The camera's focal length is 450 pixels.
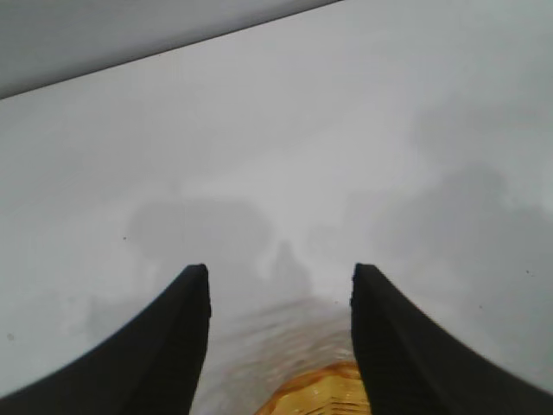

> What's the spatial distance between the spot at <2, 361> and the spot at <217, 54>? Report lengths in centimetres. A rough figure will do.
25
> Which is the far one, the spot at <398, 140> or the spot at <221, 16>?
spot at <221, 16>
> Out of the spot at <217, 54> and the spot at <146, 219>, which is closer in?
spot at <146, 219>
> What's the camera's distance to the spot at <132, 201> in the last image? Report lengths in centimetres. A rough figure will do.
30
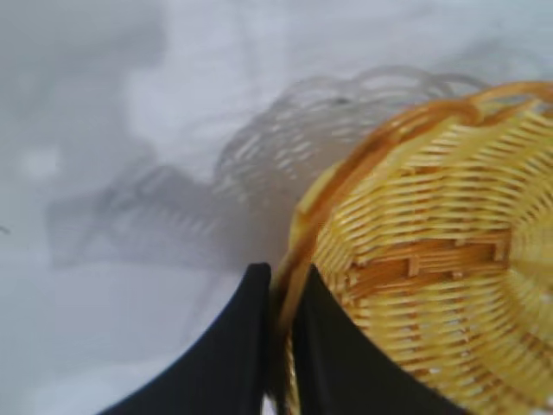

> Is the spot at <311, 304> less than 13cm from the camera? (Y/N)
Y.
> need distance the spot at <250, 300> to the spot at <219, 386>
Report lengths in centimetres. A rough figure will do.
3
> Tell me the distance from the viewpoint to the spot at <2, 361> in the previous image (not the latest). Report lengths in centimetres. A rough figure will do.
27
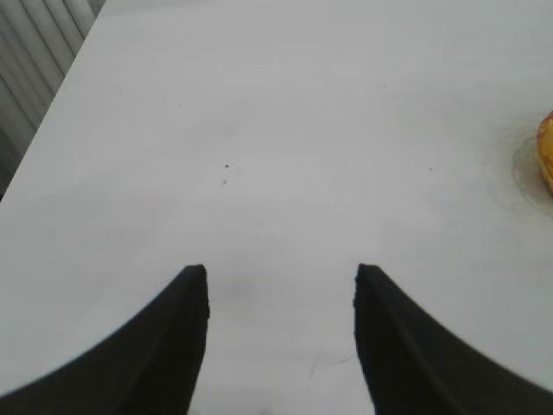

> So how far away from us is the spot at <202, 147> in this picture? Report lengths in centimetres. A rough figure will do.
32
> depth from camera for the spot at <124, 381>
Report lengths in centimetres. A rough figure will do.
7
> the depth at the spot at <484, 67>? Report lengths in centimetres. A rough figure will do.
36
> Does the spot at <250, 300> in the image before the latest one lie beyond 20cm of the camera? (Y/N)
N.
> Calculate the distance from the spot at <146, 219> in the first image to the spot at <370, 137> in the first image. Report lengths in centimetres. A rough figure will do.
16
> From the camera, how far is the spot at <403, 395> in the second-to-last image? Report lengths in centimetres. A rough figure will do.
7
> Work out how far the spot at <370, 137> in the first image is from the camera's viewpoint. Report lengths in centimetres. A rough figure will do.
30
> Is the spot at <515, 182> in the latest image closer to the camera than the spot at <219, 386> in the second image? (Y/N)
N.
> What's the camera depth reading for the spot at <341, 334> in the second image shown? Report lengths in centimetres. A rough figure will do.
9
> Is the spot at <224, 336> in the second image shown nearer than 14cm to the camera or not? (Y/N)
Y.
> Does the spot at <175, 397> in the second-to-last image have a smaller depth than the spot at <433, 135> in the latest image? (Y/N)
Y.
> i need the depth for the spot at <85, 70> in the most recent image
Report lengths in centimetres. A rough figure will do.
37
